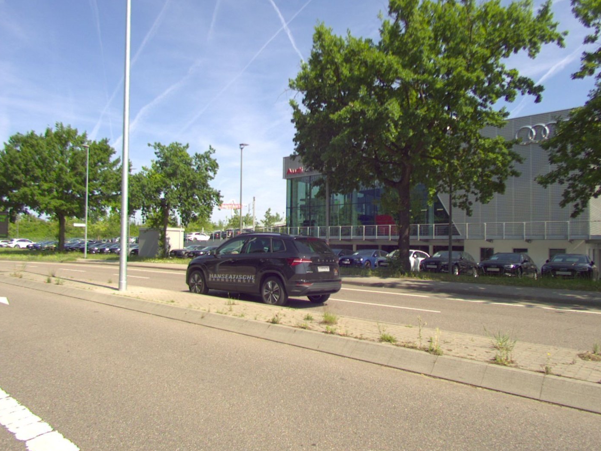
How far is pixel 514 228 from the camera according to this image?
33729mm

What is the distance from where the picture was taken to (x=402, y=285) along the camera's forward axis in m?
15.7

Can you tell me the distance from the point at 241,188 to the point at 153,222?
25.9 feet

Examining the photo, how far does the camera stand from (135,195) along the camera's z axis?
29496mm

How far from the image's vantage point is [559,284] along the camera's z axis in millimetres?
15055

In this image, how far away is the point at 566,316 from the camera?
9168mm

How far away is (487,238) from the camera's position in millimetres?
33491

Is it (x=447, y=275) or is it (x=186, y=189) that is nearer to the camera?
(x=447, y=275)

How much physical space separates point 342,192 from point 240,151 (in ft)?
41.2

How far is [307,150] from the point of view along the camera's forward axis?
56.8 feet

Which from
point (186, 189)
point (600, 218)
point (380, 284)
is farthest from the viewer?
point (600, 218)

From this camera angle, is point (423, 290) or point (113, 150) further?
point (113, 150)

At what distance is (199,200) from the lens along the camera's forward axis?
106ft

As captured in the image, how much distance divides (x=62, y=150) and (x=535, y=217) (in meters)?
45.8

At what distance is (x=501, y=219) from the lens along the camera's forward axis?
34423 millimetres

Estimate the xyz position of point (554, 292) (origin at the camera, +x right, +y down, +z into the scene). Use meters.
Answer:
(7.88, 2.01, 13.44)

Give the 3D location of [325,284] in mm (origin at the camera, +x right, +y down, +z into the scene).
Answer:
(465, 1095, 8119)

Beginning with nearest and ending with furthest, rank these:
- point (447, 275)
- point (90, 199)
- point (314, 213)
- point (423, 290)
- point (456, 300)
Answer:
point (456, 300), point (423, 290), point (447, 275), point (90, 199), point (314, 213)

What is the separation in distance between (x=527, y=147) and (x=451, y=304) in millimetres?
27675

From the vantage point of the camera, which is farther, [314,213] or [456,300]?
[314,213]

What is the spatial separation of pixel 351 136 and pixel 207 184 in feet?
60.0

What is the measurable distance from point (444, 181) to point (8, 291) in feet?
57.7

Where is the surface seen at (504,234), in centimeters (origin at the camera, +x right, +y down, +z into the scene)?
(1613, 70, 3422)
